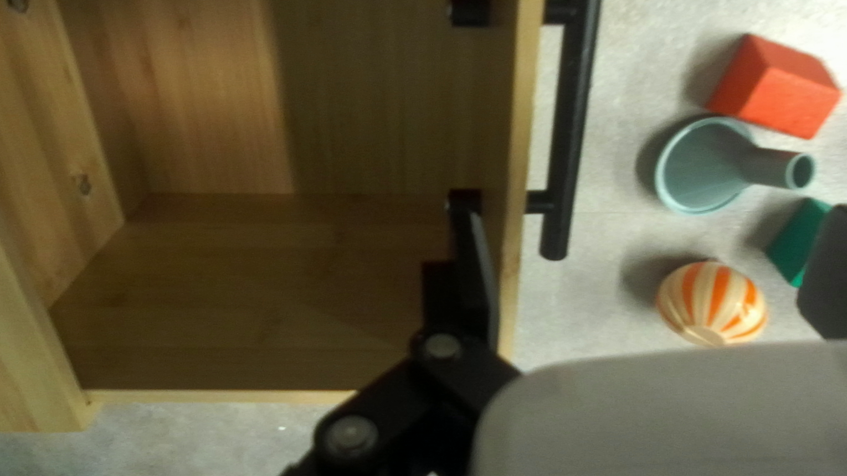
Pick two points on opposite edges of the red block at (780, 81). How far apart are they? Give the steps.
True span ≈ 4.0 cm
Edges: (764, 127), (792, 48)
Apparent span = √((792 - 764)² + (127 - 48)²) = 84 px
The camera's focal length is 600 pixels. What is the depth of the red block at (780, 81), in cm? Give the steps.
Depth = focal length · true span / apparent span = 600 · 4.0 / 84 = 28.6 cm
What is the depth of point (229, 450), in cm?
44.5
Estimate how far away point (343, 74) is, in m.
0.273
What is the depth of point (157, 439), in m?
0.440
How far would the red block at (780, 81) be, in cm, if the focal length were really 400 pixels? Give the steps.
Depth = focal length · true span / apparent span = 400 · 4.0 / 84 = 19.0 cm
